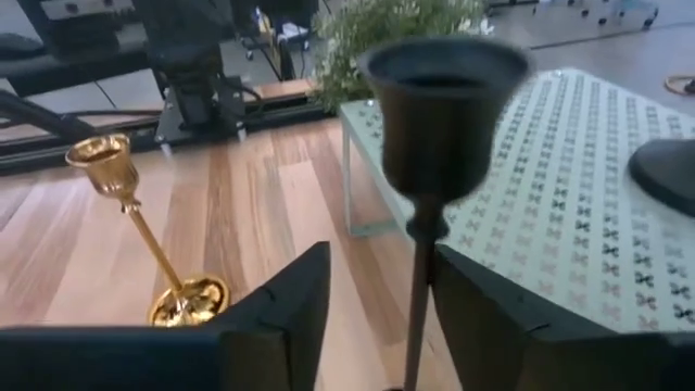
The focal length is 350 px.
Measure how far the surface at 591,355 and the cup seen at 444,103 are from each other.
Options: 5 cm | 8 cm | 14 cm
5 cm

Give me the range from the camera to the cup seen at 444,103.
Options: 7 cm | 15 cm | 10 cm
7 cm

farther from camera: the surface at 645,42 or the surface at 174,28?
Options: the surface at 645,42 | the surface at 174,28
the surface at 645,42

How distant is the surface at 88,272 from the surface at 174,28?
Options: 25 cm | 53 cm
25 cm

